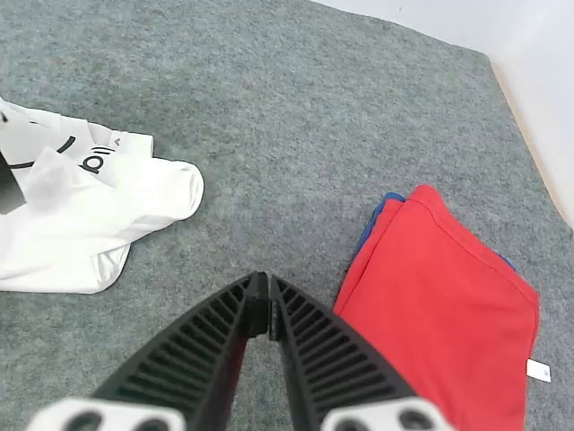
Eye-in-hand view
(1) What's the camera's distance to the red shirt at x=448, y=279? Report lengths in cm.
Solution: about 33.2cm
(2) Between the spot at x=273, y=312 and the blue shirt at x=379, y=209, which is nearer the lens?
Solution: the spot at x=273, y=312
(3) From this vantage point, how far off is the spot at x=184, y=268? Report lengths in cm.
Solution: about 29.2cm
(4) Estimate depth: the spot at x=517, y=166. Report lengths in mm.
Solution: about 487mm
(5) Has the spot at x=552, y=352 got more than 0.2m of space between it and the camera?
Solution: yes
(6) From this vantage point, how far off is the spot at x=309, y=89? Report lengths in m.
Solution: about 0.434m
